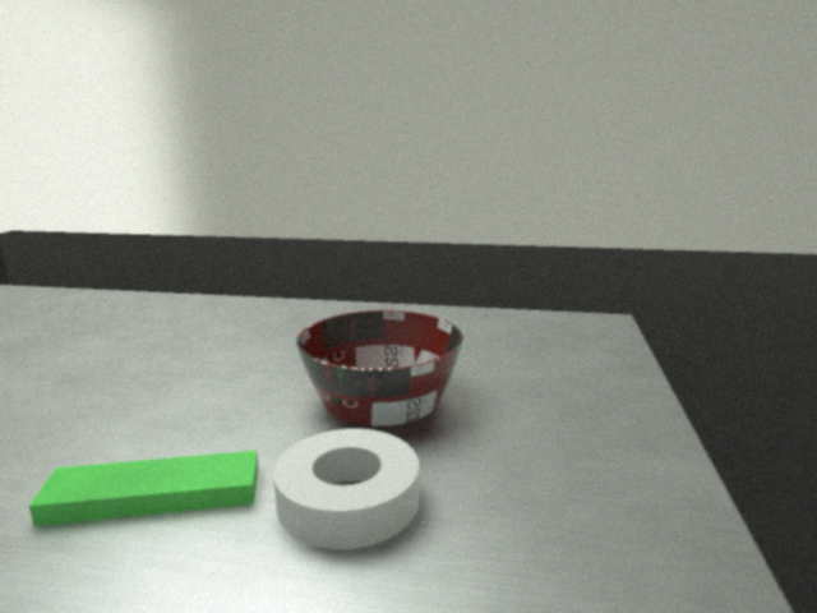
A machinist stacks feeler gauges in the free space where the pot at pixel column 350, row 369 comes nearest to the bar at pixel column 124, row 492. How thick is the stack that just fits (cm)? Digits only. 5.5
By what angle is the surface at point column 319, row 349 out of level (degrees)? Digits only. 72
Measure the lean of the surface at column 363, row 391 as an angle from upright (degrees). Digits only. 18
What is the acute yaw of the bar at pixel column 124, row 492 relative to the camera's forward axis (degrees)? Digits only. 81
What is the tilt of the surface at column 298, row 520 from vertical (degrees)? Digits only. 0
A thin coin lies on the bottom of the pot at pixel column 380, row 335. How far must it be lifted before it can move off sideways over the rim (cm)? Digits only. 3.9
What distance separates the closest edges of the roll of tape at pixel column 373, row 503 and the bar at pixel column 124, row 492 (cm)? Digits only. 1.1
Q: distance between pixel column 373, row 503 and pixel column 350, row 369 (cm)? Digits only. 9.2
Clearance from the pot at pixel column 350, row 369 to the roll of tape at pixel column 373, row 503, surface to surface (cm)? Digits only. 2.9
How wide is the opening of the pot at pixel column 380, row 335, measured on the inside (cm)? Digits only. 9.9
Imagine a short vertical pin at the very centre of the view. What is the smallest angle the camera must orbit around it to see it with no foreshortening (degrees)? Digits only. 18
